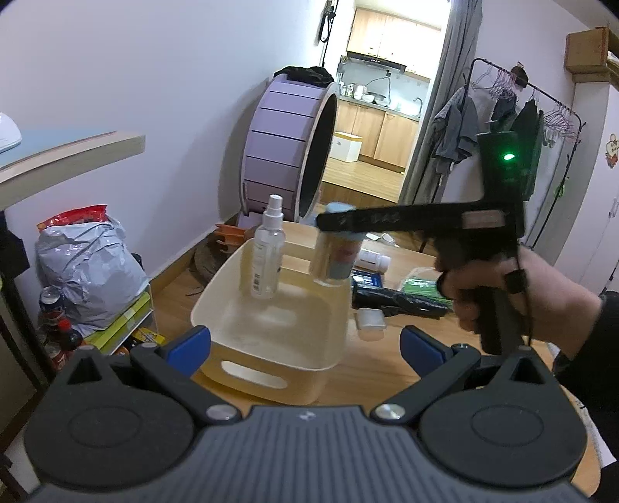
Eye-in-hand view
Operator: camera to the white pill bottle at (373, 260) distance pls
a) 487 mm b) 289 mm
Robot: a
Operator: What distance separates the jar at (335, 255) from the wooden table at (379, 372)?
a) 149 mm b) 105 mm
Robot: a
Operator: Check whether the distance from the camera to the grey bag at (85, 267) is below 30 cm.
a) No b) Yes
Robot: a
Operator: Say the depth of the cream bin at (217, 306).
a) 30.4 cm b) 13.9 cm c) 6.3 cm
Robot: a
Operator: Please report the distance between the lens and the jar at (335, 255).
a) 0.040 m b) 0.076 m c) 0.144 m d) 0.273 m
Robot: d
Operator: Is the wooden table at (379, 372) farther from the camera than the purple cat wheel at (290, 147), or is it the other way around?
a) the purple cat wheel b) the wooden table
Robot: a
